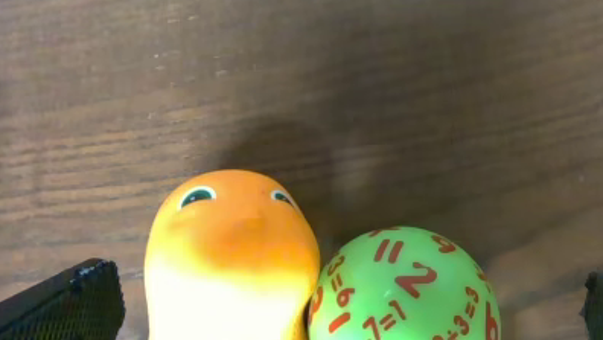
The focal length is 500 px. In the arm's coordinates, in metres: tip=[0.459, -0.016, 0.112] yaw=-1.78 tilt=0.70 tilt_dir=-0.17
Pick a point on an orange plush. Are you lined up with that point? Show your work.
Orange plush: at (233, 253)
Spot straight below the gripper: (355, 288)
Offset right in the picture ≈ -0.038 m
Offset up in the picture ≈ 0.010 m
Picture right, in the arm's axes = (cos(yaw), sin(yaw)) = (cos(-1.78), sin(-1.78)) = (-0.208, -0.978)
Picture up, in the arm's axes = (-sin(yaw), cos(yaw)) = (0.978, -0.208)
Move = offset right × picture right + offset up × picture up = -0.038 × (-0.208, -0.978) + 0.010 × (0.978, -0.208) = (0.018, 0.035) m
Goal = tip + move = (0.459, -0.016) + (0.018, 0.035) = (0.477, 0.019) m
Length of the move = √(0.018² + 0.035²) = 0.039 m
Lined up (within 0.02 m)? 0.039 ≥ 0.02, so no
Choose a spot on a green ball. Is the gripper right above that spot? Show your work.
Green ball: at (405, 333)
Spot straight below the gripper: (355, 288)
Offset right in the picture ≈ 0.015 m
Offset up in the picture ≈ -0.011 m
Picture right, in the arm's axes = (cos(yaw), sin(yaw)) = (cos(-1.78), sin(-1.78)) = (-0.208, -0.978)
Picture up, in the arm's axes = (-sin(yaw), cos(yaw)) = (0.978, -0.208)
Move = offset right × picture right + offset up × picture up = 0.015 × (-0.208, -0.978) + (-0.011) × (0.978, -0.208) = (-0.014, -0.012) m
Goal = tip + move = (0.459, -0.016) + (-0.014, -0.012) = (0.445, -0.028) m
Length of the move = √((-0.014)² + (-0.012)²) = 0.018 m
Lined up (within 0.02 m)? 0.018 < 0.02, so yes
